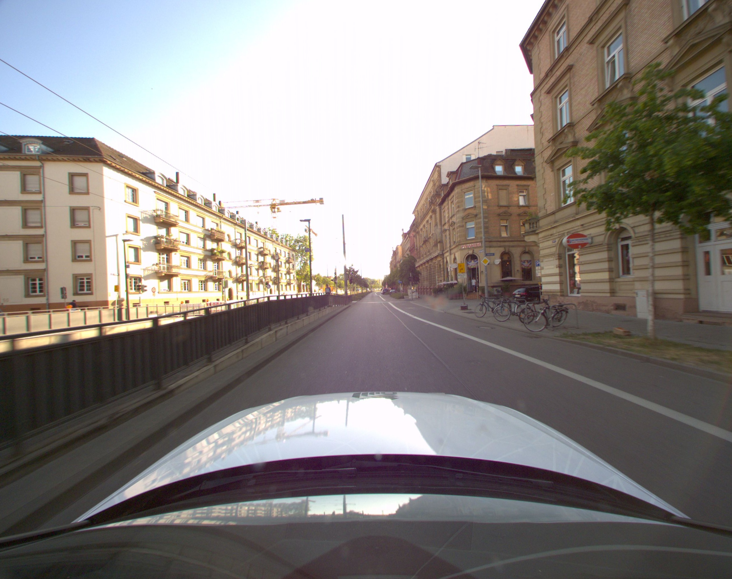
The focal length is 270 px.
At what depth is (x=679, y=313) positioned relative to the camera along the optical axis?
8.93 metres

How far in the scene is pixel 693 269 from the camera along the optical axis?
8859 mm

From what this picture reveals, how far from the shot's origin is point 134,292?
2926 cm

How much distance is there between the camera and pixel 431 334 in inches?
360

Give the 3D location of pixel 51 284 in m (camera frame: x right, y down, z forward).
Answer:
(-29.91, -0.30, 25.60)

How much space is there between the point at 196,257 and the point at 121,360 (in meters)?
43.2

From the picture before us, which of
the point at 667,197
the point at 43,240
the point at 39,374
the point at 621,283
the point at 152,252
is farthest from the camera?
the point at 152,252

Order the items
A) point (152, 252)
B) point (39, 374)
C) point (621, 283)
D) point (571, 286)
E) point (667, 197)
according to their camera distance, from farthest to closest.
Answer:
point (152, 252), point (571, 286), point (621, 283), point (667, 197), point (39, 374)

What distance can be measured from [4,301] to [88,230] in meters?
9.46

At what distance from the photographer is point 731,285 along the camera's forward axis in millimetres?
8061

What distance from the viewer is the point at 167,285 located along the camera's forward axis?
34.2 meters

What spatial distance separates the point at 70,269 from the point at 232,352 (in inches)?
1295

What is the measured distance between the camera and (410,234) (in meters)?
74.0

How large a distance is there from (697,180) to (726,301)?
228 inches

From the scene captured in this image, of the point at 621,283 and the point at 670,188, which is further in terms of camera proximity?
the point at 621,283

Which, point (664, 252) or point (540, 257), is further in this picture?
point (540, 257)

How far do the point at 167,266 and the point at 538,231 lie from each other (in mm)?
39791

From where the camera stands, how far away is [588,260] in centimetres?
1275

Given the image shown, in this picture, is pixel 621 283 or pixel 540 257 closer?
pixel 621 283

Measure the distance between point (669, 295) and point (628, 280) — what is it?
1.72 meters

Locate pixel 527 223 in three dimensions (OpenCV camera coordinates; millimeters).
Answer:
(9763, -3936, 17054)

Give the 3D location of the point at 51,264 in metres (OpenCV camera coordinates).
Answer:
(-29.96, -2.14, 25.67)

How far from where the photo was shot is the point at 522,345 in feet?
23.5
